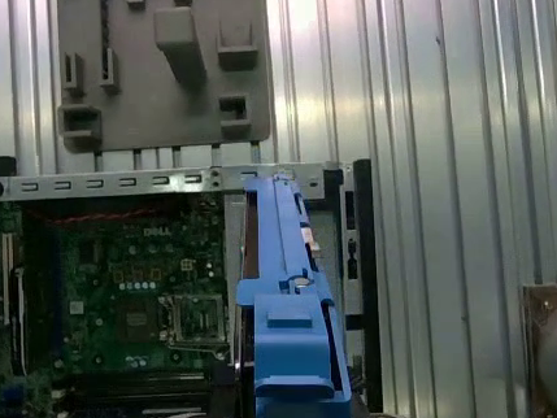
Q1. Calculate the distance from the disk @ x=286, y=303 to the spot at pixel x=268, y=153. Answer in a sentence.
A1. Taking depth into account, the disk @ x=286, y=303 and the spot at pixel x=268, y=153 are 15.6 in apart.

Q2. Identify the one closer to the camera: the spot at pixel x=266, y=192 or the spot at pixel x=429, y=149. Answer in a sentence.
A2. Comparing the spot at pixel x=266, y=192 and the spot at pixel x=429, y=149, the smaller distance from the camera belongs to the spot at pixel x=266, y=192.

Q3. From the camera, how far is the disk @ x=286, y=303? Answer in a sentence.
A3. From where the picture was taken, the disk @ x=286, y=303 is about 5.4 in away.

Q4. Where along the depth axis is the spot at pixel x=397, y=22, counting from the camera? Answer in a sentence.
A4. The depth of the spot at pixel x=397, y=22 is 21.2 in.

